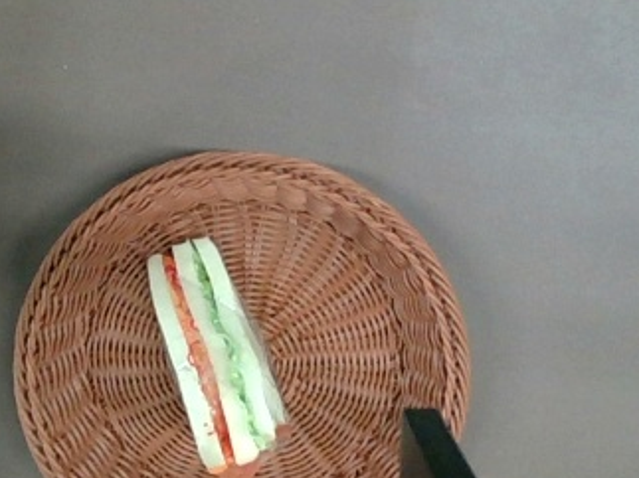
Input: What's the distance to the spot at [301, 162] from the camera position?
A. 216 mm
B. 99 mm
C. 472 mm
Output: C.
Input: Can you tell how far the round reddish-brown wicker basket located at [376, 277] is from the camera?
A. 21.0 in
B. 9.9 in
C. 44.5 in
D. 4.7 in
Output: A.
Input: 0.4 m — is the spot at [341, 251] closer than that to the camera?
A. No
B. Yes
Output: A.
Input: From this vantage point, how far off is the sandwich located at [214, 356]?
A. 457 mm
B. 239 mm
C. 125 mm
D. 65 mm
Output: A.
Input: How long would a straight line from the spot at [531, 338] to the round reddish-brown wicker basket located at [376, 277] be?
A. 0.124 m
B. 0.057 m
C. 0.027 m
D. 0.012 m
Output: A.
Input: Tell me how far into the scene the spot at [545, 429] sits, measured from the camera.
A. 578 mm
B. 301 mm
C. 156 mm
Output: A.
